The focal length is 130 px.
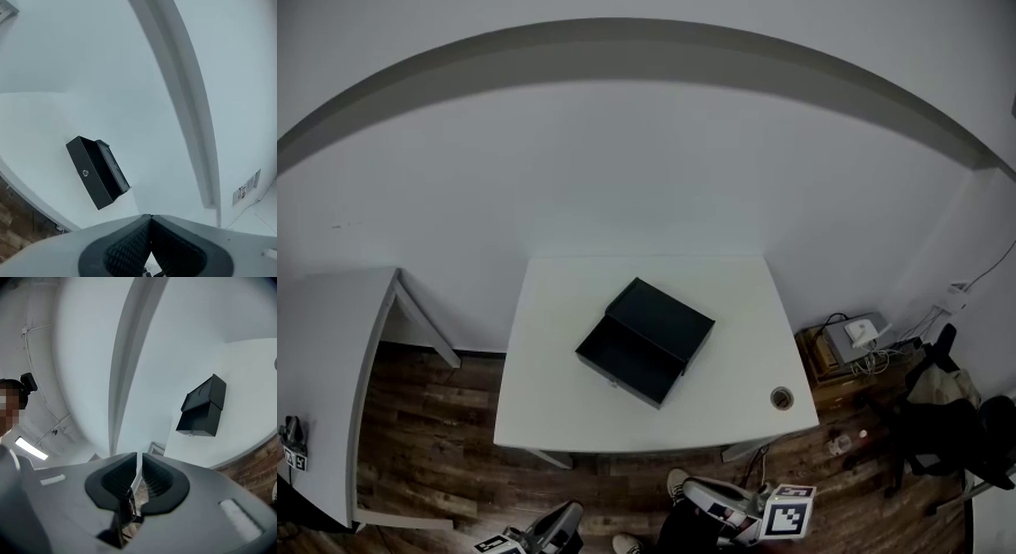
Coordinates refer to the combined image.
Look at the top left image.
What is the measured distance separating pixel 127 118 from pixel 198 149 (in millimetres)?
660

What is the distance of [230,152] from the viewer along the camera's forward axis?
916 millimetres

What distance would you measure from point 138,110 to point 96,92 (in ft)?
0.861

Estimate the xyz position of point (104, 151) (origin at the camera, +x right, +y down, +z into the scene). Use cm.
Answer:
(-14.1, 5.3, 51.0)

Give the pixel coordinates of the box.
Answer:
[99, 171]

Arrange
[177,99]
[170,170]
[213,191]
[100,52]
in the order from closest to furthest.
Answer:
[100,52], [177,99], [170,170], [213,191]

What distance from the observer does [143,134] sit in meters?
0.828

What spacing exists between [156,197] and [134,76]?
37.82 inches

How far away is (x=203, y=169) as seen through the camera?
1.119 metres

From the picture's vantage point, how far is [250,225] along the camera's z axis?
1.356m

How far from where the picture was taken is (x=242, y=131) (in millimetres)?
890

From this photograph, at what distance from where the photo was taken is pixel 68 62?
0.580m

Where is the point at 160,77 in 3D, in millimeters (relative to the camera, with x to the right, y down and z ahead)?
(129, -371, 742)

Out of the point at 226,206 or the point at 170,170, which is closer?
the point at 170,170

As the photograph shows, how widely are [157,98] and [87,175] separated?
24.22 inches

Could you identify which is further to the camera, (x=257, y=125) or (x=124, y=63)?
(x=257, y=125)

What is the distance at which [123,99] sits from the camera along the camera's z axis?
726mm

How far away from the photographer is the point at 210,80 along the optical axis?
64.9 centimetres
